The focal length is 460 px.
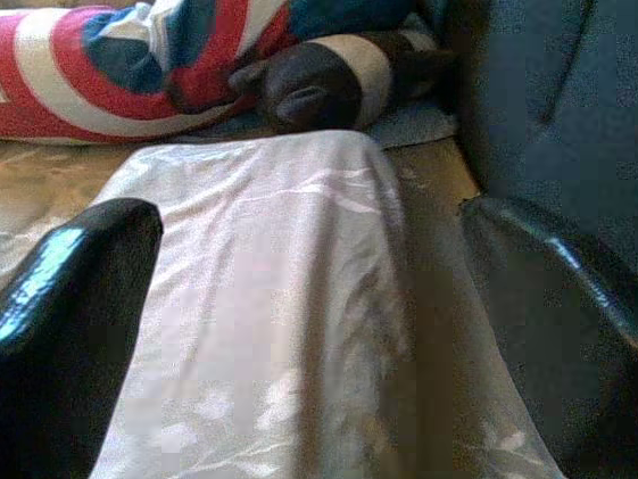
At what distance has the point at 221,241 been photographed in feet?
1.411

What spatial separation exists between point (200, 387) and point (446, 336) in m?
0.266

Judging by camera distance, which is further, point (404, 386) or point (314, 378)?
point (404, 386)

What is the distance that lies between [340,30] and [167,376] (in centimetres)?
52.9

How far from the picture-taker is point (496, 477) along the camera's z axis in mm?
375

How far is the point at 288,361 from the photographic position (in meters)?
0.301

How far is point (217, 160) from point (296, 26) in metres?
0.238

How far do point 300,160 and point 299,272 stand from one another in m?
0.182

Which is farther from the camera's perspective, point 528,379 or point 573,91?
point 573,91

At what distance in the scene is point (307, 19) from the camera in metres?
0.632

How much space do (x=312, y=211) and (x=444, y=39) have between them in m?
0.500

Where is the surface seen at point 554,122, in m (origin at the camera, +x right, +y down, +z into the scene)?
(0.214, -0.106, 0.418)

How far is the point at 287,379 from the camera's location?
0.290 metres

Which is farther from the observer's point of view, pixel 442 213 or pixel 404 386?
pixel 442 213

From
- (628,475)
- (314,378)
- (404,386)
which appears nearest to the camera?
(628,475)

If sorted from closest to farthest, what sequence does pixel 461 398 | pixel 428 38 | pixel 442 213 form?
pixel 461 398 → pixel 442 213 → pixel 428 38

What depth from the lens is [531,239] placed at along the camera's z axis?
0.258 feet

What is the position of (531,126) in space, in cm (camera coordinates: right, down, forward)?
(21.2, -11.3, 46.1)

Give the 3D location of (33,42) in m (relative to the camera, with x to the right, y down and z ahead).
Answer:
(-0.415, -0.286, 0.646)

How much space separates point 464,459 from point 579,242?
1.210ft

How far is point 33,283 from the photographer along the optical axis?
0.062 meters

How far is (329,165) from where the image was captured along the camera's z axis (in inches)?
19.24

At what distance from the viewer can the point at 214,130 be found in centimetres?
75.3
